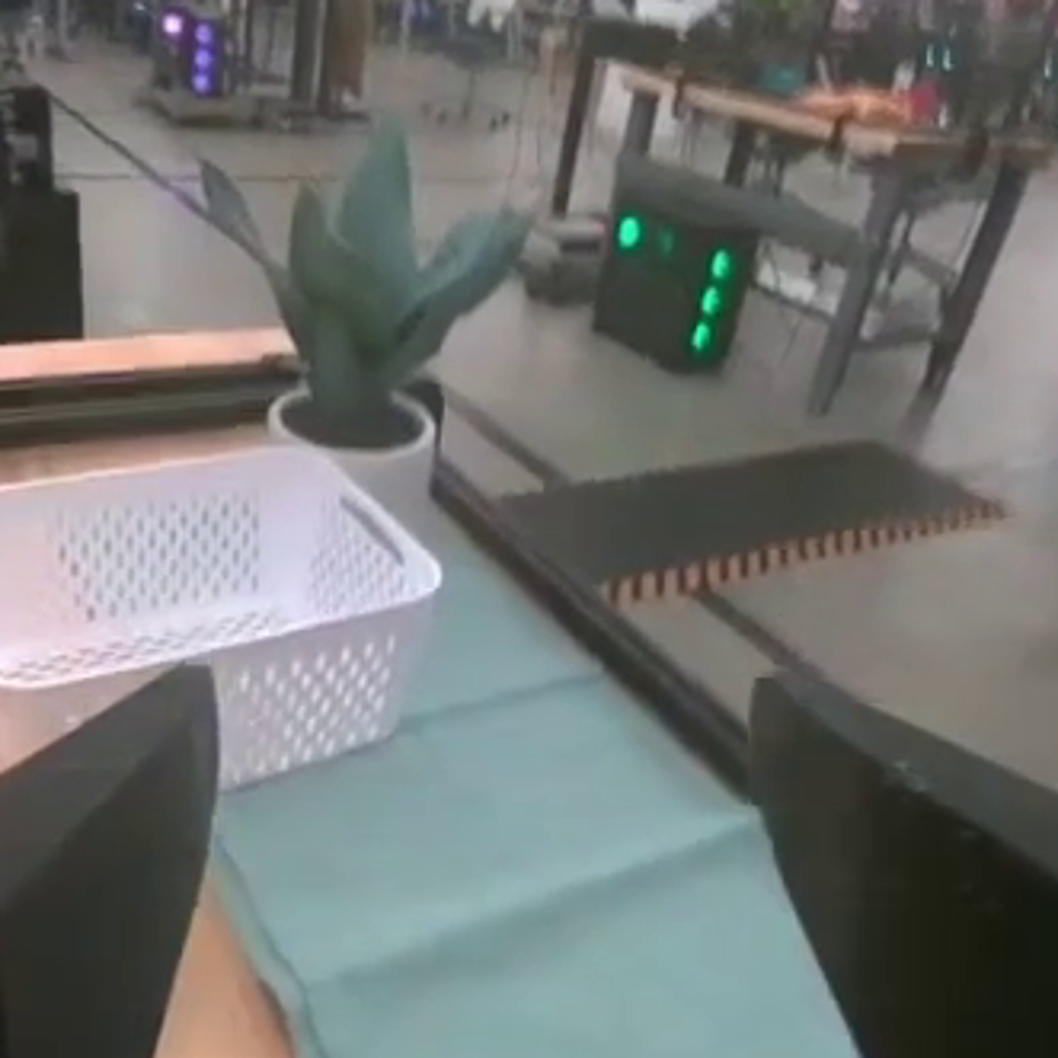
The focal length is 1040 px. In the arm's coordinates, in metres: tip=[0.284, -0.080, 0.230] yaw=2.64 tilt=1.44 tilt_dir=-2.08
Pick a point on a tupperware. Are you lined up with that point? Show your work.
Tupperware: at (180, 596)
Going straight down, the gripper lands: below the picture
Error right in the picture ≈ -0.103 m
Error up in the picture ≈ 0.373 m
Picture right, in the arm's axes = (cos(yaw), sin(yaw)) = (cos(2.64), sin(2.64)) = (-0.877, 0.481)
Picture up, in the arm's axes = (-sin(yaw), cos(yaw)) = (-0.481, -0.877)
Move = error right × picture right + error up × picture up = -0.103 × (-0.877, 0.481) + 0.373 × (-0.481, -0.877) = (-0.089, -0.377) m
New position = tip + move = (0.284, -0.080) + (-0.089, -0.377) = (0.195, -0.457) m
Length of the move = √((-0.089)² + (-0.377)²) = 0.387 m
Lined up (within 0.02 m)? 0.387 ≥ 0.02, so no
